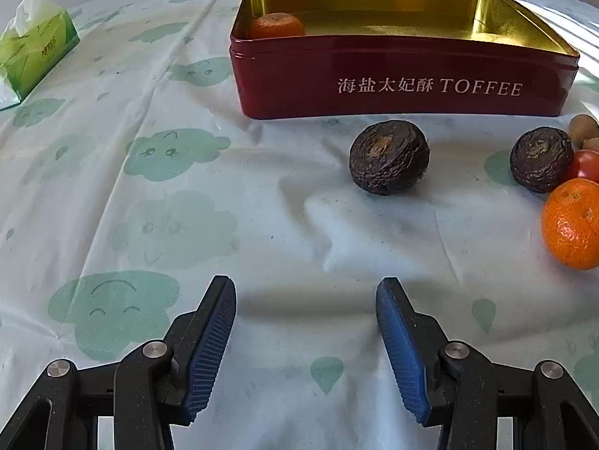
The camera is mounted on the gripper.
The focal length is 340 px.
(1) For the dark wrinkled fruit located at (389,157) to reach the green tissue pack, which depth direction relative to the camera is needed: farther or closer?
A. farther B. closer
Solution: A. farther
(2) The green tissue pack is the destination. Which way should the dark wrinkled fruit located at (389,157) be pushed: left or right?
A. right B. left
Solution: B. left
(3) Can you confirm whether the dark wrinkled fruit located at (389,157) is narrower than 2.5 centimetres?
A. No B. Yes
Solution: A. No
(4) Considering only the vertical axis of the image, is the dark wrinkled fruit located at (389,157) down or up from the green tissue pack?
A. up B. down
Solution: B. down
